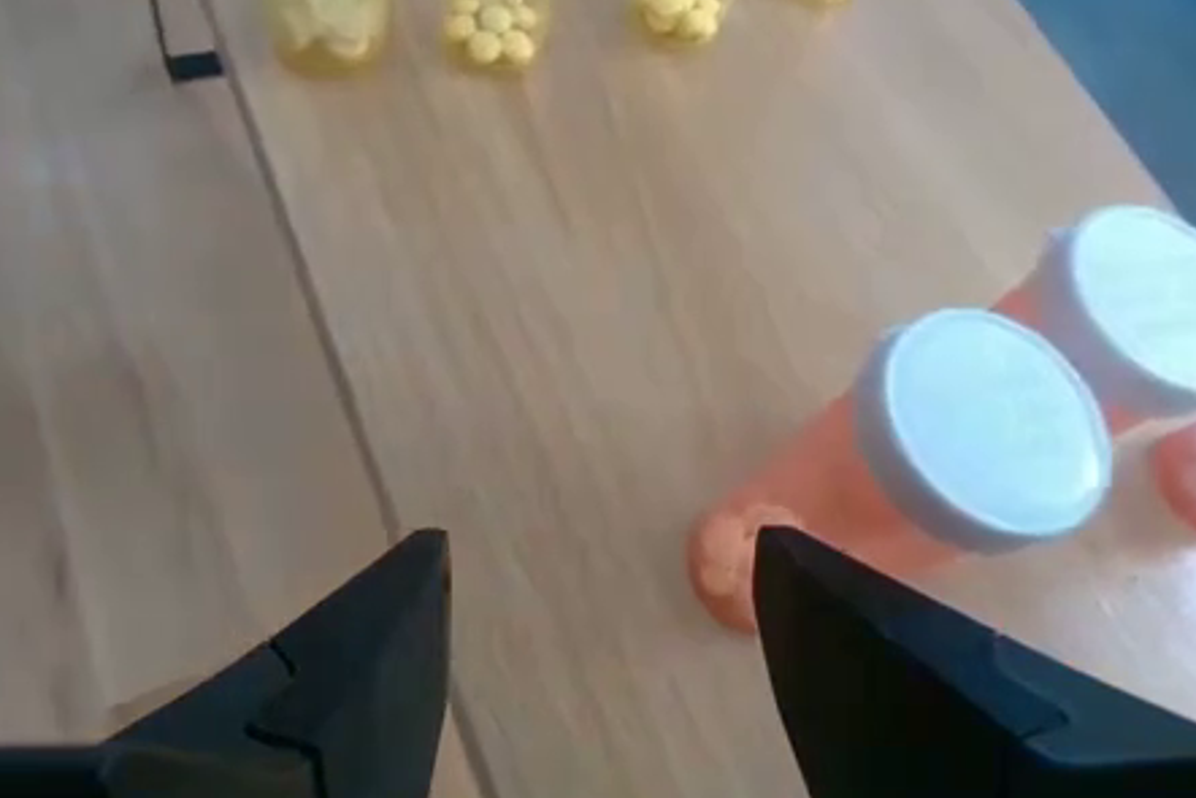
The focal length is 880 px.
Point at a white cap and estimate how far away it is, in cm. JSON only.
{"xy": [983, 426], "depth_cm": 9.3}
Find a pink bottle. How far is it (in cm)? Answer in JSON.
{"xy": [945, 466], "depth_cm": 9.0}
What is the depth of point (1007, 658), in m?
0.071
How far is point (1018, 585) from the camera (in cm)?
15.5
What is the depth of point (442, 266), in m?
0.156
